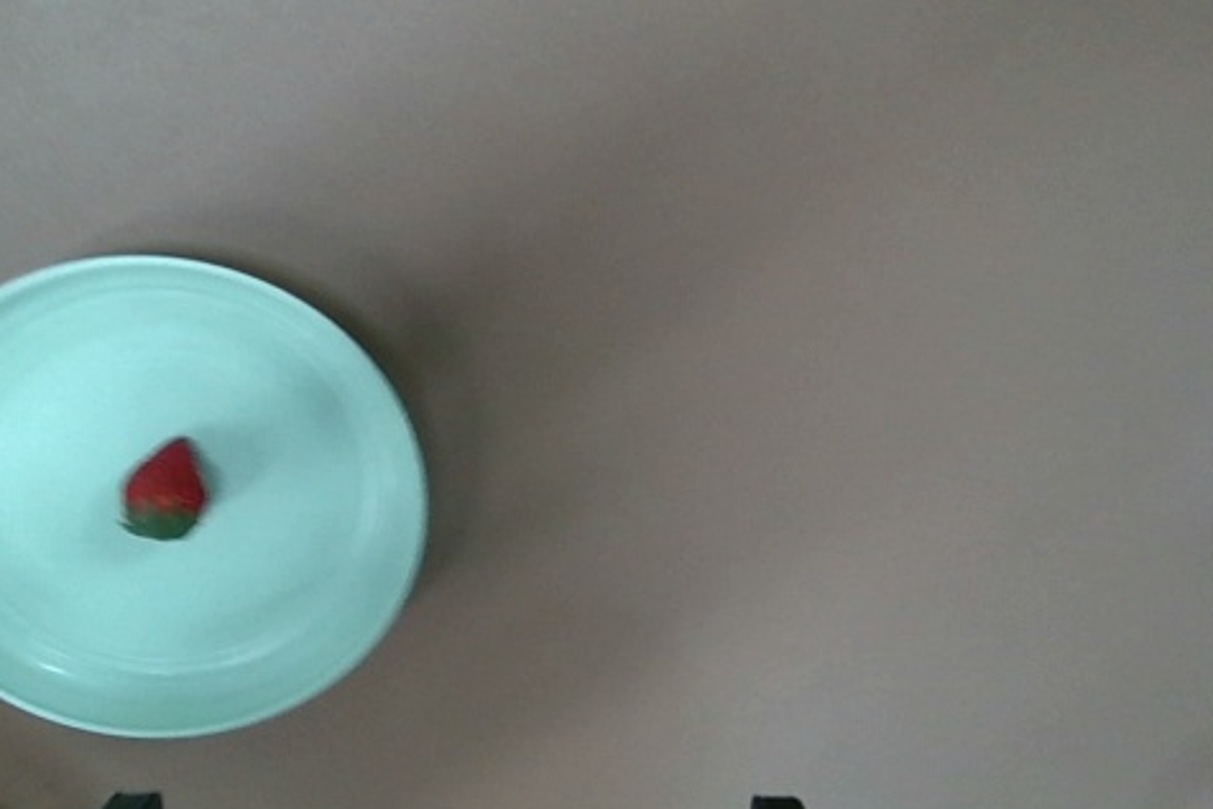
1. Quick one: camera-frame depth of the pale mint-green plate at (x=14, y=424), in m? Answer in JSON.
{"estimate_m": 0.370}
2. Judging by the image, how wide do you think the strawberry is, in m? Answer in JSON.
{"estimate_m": 0.028}
